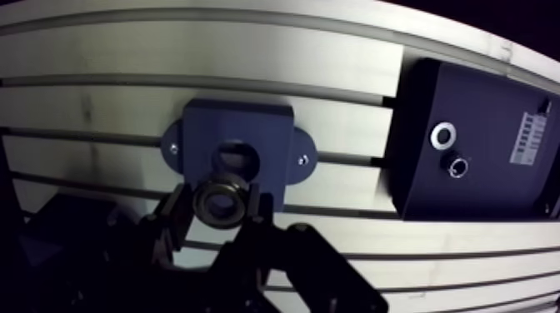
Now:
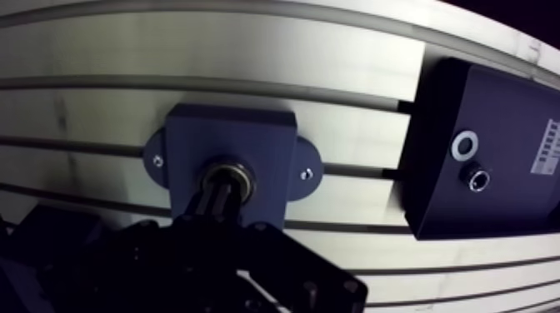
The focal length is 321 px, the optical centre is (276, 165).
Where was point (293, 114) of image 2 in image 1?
[291, 108]
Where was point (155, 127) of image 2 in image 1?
[172, 119]
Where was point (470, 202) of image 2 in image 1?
[451, 188]
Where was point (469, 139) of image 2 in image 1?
[447, 130]
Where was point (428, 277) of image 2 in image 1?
[419, 263]
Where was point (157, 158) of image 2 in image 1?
[173, 146]
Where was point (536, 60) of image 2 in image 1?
[508, 59]
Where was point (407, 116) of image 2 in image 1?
[391, 110]
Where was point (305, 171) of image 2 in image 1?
[302, 157]
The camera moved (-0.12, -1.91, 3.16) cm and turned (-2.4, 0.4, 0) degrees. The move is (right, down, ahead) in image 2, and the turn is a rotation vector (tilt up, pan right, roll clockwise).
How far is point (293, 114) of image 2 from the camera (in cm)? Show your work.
Same point in image 1: (291, 108)
Lens distortion: small
Corrected for the turn = (291, 108) rotated by (2.4, -0.4, 0) degrees = (289, 94)
Shift in y = 94 - 114 = -20 px
Pixels from centre = 94 - 165 = -71 px
Depth = (focal length * move down - pixels from centre * move ahead) / shift = (321 * (-1.91) - (-71) * 3.16) / (-20) = (-613.11 - (-224.36)) / (-20) = -388.75 / (-20) = 19.4 cm
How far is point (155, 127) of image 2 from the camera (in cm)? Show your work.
Same point in image 1: (172, 119)
Lens distortion: too large to triangulate
Depth by eye ~ 19.9 cm
